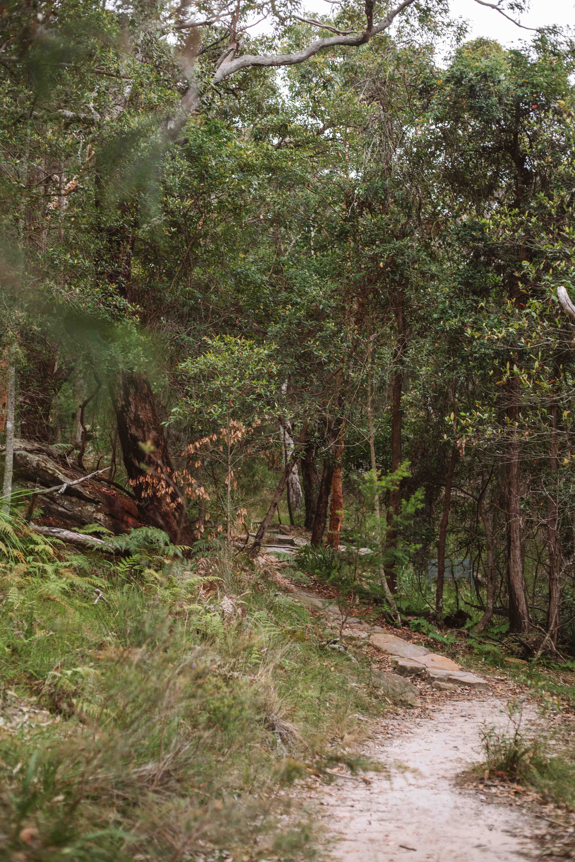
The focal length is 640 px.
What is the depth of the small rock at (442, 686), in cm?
771.9
